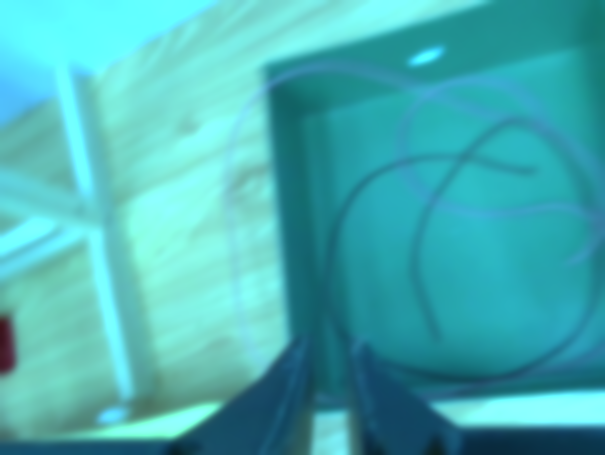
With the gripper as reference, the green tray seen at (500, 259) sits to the right.
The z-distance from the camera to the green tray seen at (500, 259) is 12.0 inches.
